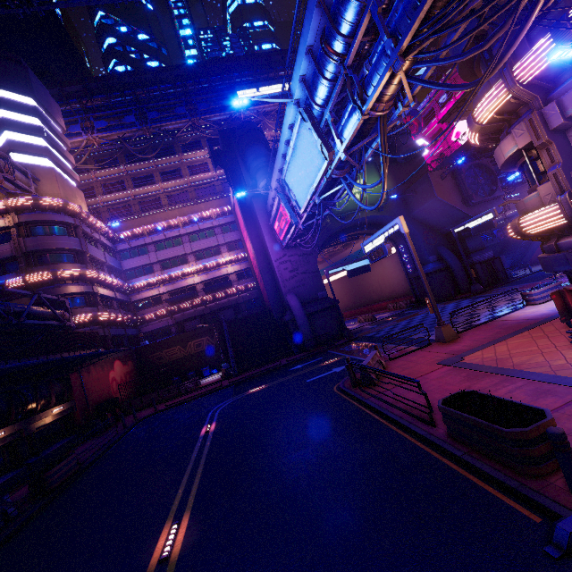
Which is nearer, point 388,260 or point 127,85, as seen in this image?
point 388,260

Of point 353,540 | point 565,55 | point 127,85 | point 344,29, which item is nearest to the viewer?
point 353,540

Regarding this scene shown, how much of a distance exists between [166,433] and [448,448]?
593 inches

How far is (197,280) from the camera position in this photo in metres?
41.9

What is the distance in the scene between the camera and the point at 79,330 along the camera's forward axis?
2784 centimetres

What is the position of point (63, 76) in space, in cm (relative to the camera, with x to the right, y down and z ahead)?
(-5073, -4768, 6506)

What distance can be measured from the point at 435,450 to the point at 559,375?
4.40 metres

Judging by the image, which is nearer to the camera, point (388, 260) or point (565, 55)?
point (565, 55)

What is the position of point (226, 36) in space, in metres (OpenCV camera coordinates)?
(-16.25, -68.29, 78.19)

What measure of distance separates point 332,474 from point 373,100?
12.7 meters

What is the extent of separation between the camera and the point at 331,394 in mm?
13516

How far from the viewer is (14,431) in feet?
51.1

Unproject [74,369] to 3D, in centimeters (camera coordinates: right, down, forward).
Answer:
(-1654, 654, 2238)

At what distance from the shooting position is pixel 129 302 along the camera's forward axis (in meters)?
40.0

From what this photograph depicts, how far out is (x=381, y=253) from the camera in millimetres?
19047

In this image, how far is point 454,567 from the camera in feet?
13.5

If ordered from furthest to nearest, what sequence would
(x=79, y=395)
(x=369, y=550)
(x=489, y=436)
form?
(x=79, y=395), (x=489, y=436), (x=369, y=550)

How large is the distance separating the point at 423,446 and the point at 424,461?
638 millimetres

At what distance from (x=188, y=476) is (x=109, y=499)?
3107 millimetres

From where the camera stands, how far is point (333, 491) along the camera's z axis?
6637 mm

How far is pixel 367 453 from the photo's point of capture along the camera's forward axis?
7688 millimetres

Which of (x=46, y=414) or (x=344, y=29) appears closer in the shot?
(x=344, y=29)

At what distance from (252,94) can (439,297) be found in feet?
146
